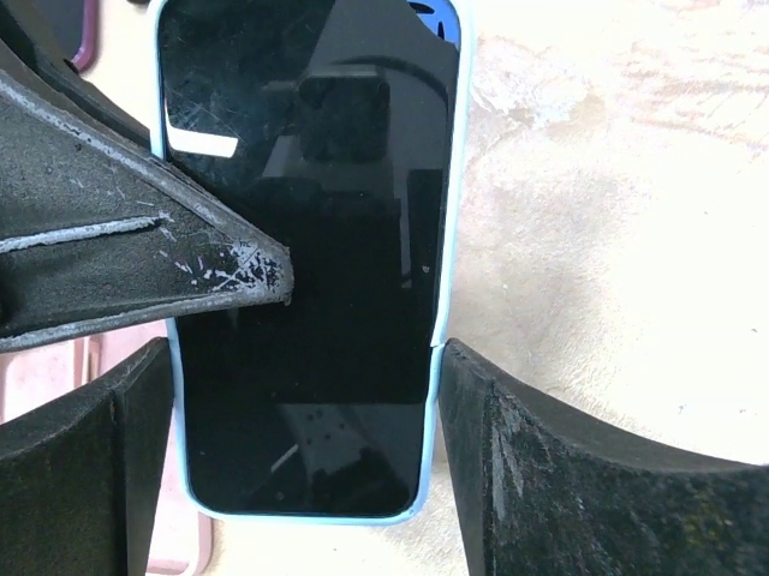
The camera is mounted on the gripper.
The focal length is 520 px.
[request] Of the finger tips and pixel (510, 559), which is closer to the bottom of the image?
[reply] Pixel (510, 559).
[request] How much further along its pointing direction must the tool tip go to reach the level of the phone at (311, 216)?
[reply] 1.4 cm.
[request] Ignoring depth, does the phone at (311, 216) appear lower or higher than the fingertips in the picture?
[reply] Higher.
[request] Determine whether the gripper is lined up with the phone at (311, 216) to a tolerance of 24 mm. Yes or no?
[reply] No.
